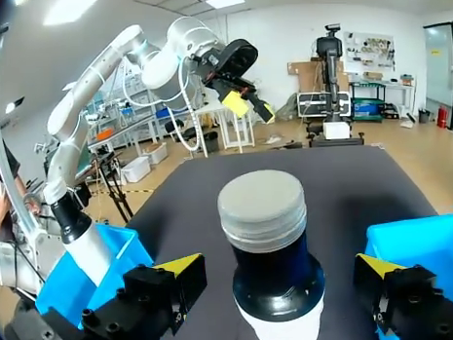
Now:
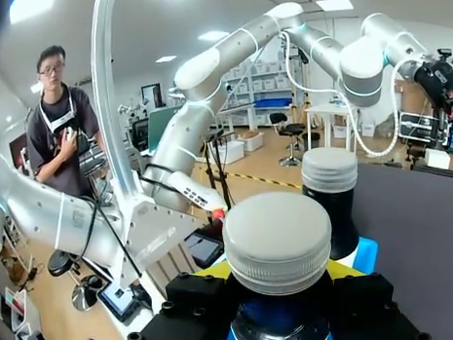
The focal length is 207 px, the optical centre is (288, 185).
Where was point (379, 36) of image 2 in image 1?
[174, 38]
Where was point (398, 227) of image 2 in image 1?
[202, 213]
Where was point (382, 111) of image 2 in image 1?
[280, 96]
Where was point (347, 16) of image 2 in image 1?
[240, 9]
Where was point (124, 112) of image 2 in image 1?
[40, 150]
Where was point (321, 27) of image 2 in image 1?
[215, 25]
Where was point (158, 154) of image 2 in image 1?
[45, 193]
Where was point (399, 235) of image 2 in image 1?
[199, 220]
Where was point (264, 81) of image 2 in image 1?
hidden
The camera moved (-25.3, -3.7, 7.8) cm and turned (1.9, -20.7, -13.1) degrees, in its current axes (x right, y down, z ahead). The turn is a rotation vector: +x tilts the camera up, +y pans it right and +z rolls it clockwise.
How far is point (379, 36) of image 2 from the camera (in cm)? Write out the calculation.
Match in image 1: (174, 38)
Lens distortion: too large to triangulate
Depth by eye ≈ 33.6 cm
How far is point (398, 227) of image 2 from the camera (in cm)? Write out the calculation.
Match in image 1: (202, 213)
Lens distortion: too large to triangulate
Depth by eye ≈ 35.9 cm
